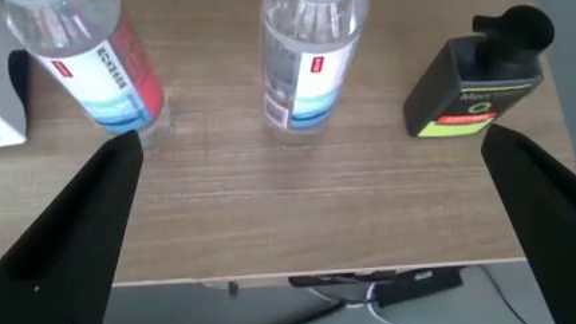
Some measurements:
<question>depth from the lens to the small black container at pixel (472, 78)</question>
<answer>Around 29.6 cm</answer>
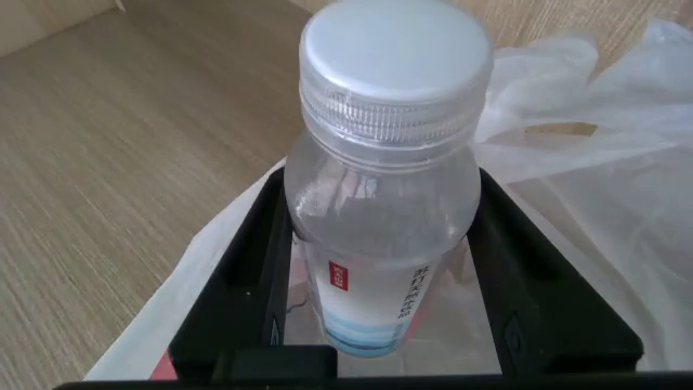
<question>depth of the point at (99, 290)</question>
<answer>Around 24.4 cm</answer>
